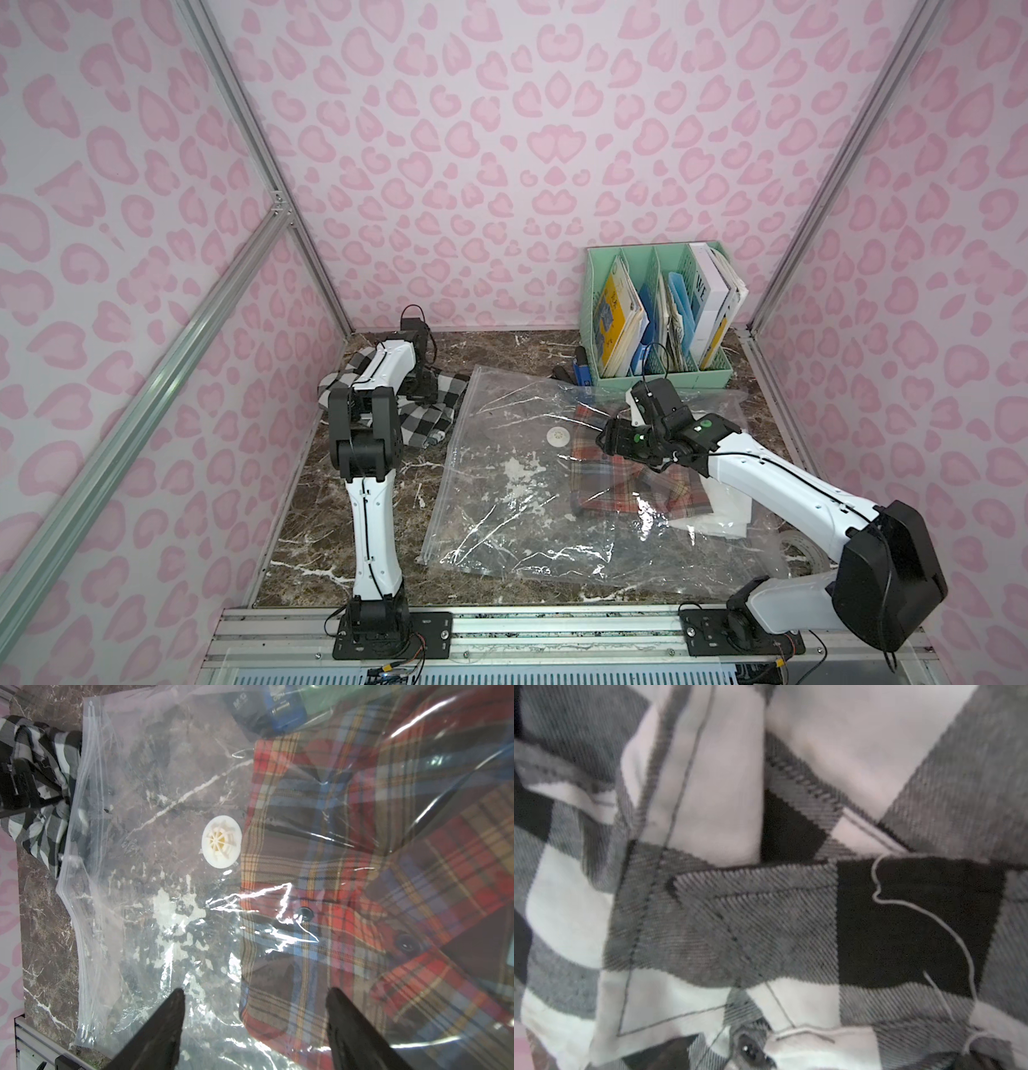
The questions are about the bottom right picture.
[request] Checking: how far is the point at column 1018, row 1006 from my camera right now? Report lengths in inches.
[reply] 2.4 inches.
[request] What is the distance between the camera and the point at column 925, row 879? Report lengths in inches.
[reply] 2.6 inches.
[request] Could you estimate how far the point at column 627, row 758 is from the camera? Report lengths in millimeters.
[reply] 86 millimeters.
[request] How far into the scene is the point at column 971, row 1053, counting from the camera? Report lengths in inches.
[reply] 2.8 inches.
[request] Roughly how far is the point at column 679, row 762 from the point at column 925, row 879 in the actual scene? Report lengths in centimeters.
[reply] 6.5 centimeters.
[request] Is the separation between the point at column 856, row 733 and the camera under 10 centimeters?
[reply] Yes.
